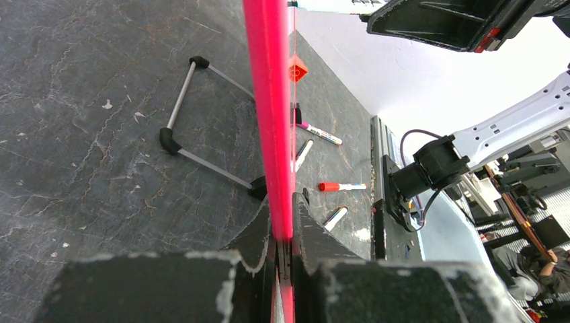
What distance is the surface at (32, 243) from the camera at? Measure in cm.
16.0 cm.
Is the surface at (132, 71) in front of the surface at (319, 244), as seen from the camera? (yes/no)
No.
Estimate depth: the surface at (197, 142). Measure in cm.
28.8 cm.
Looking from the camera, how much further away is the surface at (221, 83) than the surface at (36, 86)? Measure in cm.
16.6 cm.
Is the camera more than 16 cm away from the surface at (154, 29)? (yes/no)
Yes.
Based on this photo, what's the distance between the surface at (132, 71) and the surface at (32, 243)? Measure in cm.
17.5 cm.
